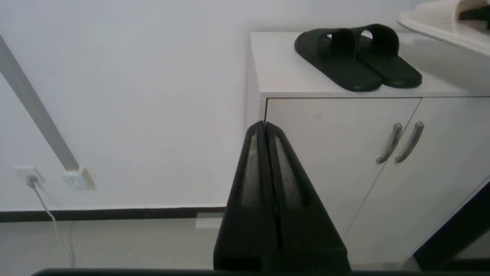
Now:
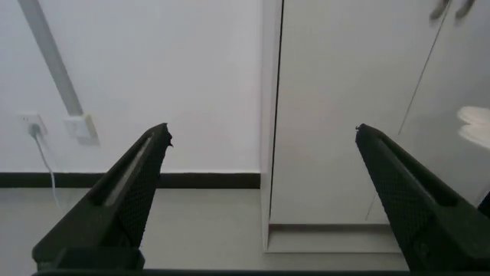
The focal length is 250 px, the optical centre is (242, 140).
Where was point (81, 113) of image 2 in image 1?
[77, 168]
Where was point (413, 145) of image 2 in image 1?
[362, 223]
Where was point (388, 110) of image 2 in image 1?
[344, 207]
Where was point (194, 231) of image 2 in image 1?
[186, 261]
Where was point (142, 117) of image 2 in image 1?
[136, 169]
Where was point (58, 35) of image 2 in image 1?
[51, 111]
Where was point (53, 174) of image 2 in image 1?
[49, 212]
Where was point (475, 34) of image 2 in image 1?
[409, 169]
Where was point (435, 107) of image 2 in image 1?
[379, 204]
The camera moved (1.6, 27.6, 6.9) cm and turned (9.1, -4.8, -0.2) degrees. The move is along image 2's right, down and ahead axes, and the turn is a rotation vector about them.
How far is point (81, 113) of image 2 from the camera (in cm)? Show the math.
Match in image 1: (77, 168)
Lens distortion: small
Without the rotation = (77, 168) rotated by (-9.1, 4.8, 0.2) degrees = (101, 206)
Disparity in y = 206 - 113 = 93 px
Pixels from centre = 206 - 140 = 66 px
Depth = (focal length · move down - pixels from centre · move ahead) / disparity = (250 · 27.6 - 66 · 6.9) / 93 = (6900 - 455.4) / 93 = 6444.6 / 93 = 69.3 cm
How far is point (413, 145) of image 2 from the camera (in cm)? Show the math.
Match in image 1: (362, 223)
Lens distortion: small
Without the rotation = (362, 223) rotated by (-9.1, 4.8, 0.2) degrees = (398, 276)
Disparity in y = 276 - 145 = 131 px
Pixels from centre = 276 - 140 = 136 px
Depth = (focal length · move down - pixels from centre · move ahead) / disparity = (250 · 27.6 - 136 · 6.9) / 131 = (6900 - 938.4) / 131 = 5961.6 / 131 = 45.5 cm
